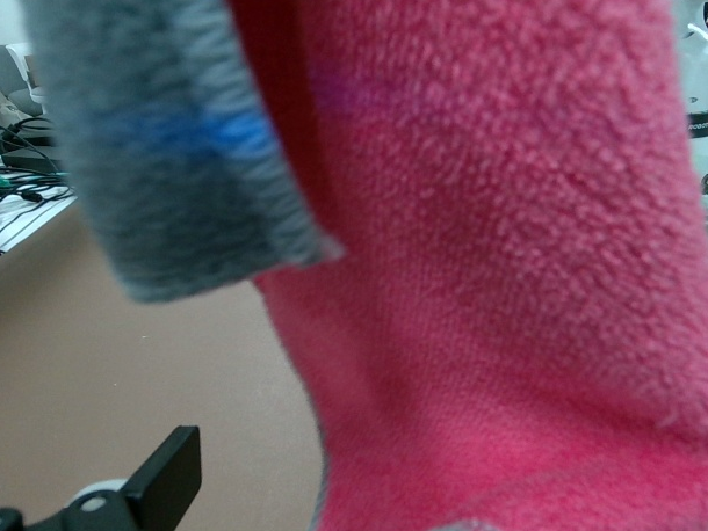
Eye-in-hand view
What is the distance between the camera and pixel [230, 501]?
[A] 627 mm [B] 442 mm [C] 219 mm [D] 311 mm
[D]
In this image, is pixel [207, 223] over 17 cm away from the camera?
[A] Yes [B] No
[B]
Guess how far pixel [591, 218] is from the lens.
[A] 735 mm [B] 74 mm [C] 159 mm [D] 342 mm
[B]
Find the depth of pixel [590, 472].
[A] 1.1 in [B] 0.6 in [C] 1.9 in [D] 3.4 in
[D]
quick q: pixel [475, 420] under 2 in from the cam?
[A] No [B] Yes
[A]
